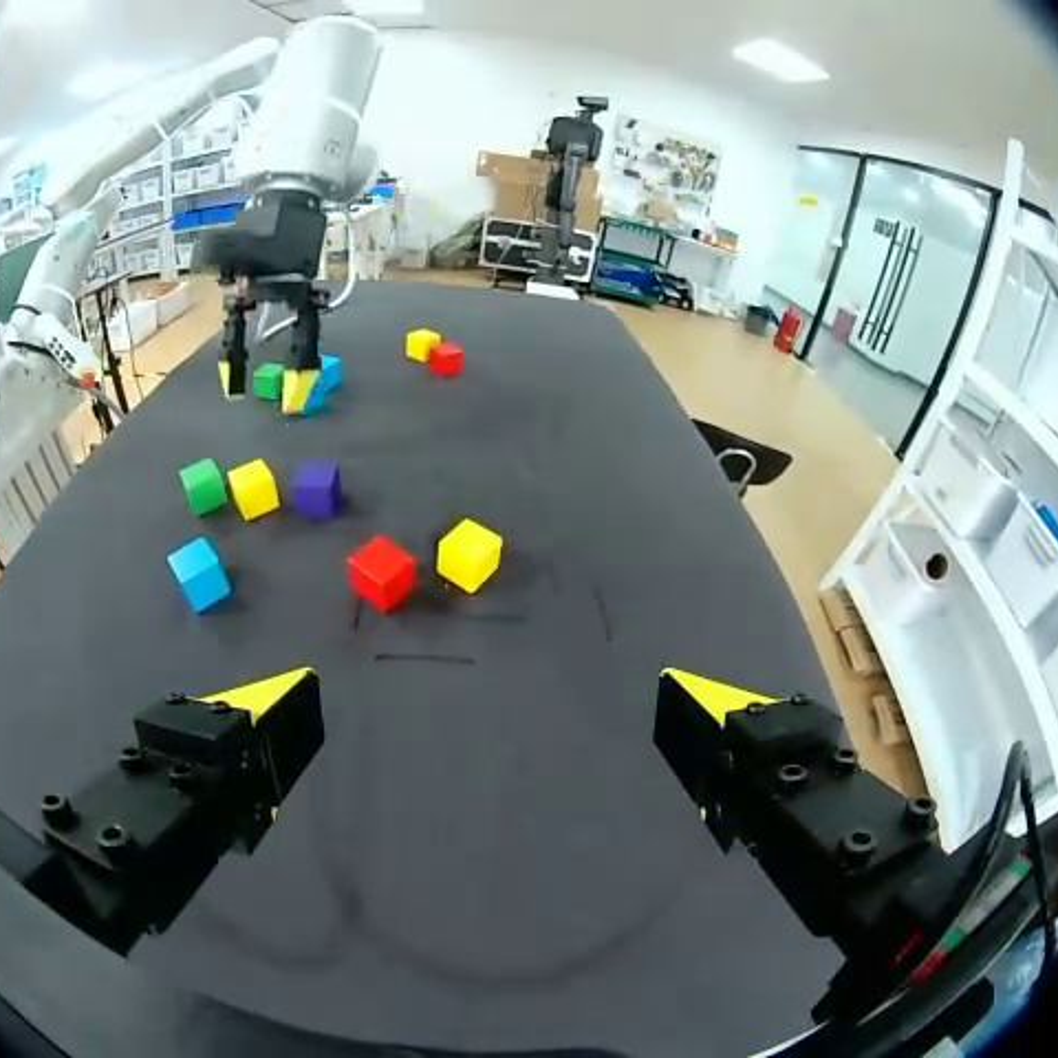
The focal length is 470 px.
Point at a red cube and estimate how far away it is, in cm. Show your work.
Position in the image: (382, 567)
Edge pixels: (359, 548), (407, 597)
Span in pixels = √((407 - 359)² + (597 - 548)²) = 69 px
Actual span ≈ 4.3 cm
Distance = focal length × actual span / span in pixels = 470 × 4.3 / 69 = 29.3 cm
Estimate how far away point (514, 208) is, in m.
3.37
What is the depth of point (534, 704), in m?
0.25
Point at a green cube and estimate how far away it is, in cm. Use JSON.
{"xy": [206, 483], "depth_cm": 30.5}
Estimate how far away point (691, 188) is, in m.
3.57
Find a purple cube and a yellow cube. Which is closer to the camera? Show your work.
Purple cube: at (318, 479), depth ≈ 32.2 cm
Yellow cube: at (470, 552), depth ≈ 29.2 cm
Depths: 29.2 < 32.2
Closer to the camera: yellow cube
